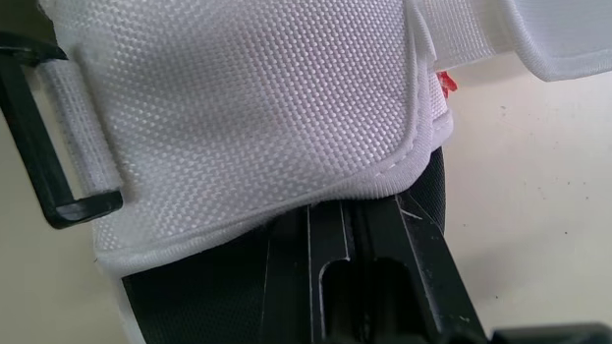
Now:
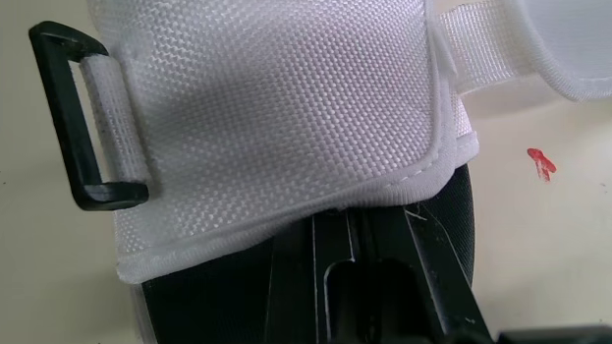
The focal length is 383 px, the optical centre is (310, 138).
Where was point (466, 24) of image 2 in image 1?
moved
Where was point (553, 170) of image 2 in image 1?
[455, 89]
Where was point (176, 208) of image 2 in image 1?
moved
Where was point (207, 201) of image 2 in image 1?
moved
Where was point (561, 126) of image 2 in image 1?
hidden
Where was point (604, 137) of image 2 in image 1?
[518, 64]
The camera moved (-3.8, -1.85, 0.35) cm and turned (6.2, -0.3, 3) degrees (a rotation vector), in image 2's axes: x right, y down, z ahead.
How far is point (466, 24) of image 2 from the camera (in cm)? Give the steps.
Same point in image 1: it moved, so can't triangulate
Depth ~ 8.8 cm
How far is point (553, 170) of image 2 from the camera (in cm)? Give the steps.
Same point in image 1: (455, 89)
Lens distortion: small
With the camera's turn undone = (455, 89) rotated by (-6.2, 0.3, -3) degrees = (454, 123)
Shift in x = 454 - 553 = -99 px
Pixels from centre = 454 - 310 = 144 px
Depth = (focal length * move right - pixels from centre * move ahead) / shift = (383 * (-3.8) - 144 * 0.35) / (-99) = (-1455.4 - 50.4) / (-99) = -1505.8 / (-99) = 15.2 cm
